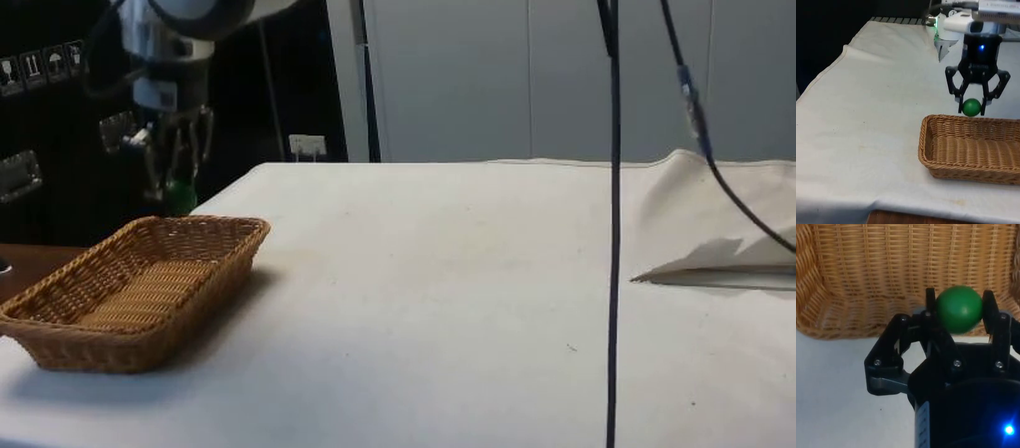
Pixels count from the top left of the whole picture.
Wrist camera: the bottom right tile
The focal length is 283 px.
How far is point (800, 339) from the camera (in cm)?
39.7
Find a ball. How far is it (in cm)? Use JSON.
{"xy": [959, 310], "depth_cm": 20.0}
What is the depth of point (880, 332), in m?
0.333
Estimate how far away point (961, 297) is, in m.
0.202
